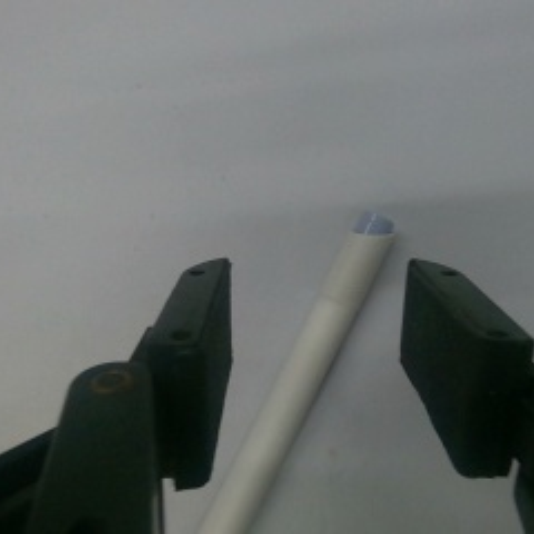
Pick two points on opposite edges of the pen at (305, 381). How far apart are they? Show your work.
Actual size ≈ 1.2 cm
Edges: (284, 371), (320, 389)
Size in the image = √((320 - 284)² + (389 - 371)²) = 40 px
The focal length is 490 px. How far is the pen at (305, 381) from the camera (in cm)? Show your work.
Depth = focal length × actual size / size in the image = 490 × 1.2 / 40 = 14.7 cm
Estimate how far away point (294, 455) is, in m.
0.148
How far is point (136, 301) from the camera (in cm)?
16.5
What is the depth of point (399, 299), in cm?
14.5
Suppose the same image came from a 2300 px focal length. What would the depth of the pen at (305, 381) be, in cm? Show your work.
Depth = focal length × actual size / size in the image = 2300 × 1.2 / 40 = 69.0 cm
